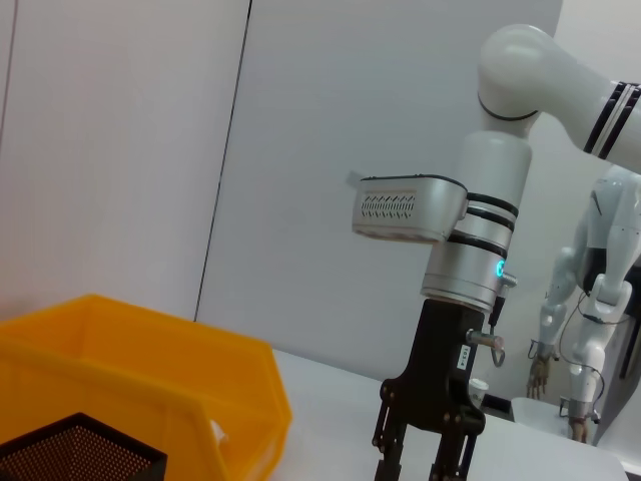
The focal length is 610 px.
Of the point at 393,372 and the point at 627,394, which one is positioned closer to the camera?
the point at 393,372

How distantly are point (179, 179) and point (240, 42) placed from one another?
0.713ft

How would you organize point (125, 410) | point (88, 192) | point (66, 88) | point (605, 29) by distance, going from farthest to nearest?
point (605, 29), point (88, 192), point (66, 88), point (125, 410)

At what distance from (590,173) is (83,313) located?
7.972 ft

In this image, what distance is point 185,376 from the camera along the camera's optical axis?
0.55m

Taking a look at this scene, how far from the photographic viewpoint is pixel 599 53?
7.714 ft

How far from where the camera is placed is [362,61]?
80.6 centimetres

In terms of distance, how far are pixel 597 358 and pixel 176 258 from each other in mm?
1447

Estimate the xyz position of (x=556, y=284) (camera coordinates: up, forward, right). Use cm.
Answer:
(-15.6, 234.1, 92.6)

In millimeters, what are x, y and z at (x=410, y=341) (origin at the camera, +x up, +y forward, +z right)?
(-133, 826, 131)

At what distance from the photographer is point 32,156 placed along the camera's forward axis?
0.53 m

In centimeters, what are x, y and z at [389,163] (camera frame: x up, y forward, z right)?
(10.6, 81.0, 10.1)

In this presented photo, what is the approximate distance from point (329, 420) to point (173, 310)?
0.933ft

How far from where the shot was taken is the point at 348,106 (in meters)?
0.82

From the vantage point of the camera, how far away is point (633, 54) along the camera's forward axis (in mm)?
2318

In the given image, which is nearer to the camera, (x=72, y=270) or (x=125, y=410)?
(x=125, y=410)

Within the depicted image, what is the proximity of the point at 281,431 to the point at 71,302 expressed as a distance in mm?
217

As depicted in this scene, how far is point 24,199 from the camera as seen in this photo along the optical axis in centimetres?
53.3

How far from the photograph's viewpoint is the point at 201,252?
2.895 feet

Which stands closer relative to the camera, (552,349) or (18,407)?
(18,407)

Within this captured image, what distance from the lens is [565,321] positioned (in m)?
2.37

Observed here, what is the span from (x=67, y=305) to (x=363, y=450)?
32.6cm

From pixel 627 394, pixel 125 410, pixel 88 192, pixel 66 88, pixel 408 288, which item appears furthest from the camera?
pixel 627 394
